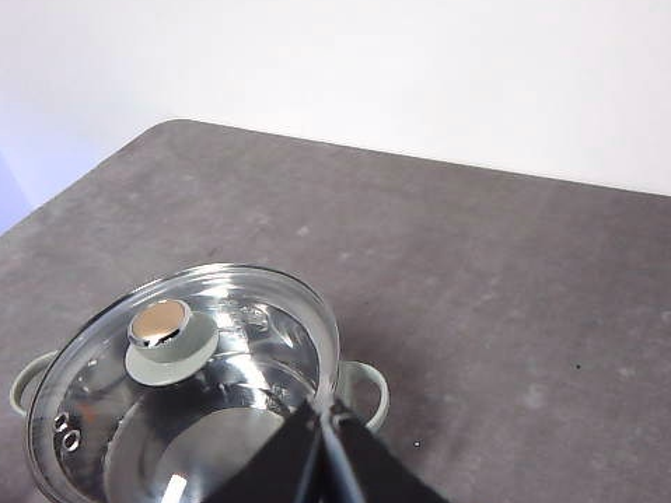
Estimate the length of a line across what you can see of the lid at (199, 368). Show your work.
Actual size ≈ 23.7 cm
Opposite edges: (44, 491), (306, 285)
Size in pixels = √((306 - 44)² + (491 - 285)²) = 333 px
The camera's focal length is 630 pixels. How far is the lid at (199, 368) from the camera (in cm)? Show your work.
Distance from the camera = focal length × actual size / size in pixels = 630 × 23.7 / 333 = 44.8 cm
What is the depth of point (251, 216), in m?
0.851
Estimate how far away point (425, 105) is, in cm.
83.7
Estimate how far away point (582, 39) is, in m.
0.677
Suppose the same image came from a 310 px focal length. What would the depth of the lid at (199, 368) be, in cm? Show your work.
Distance from the camera = focal length × actual size / size in pixels = 310 × 23.7 / 333 = 22.1 cm
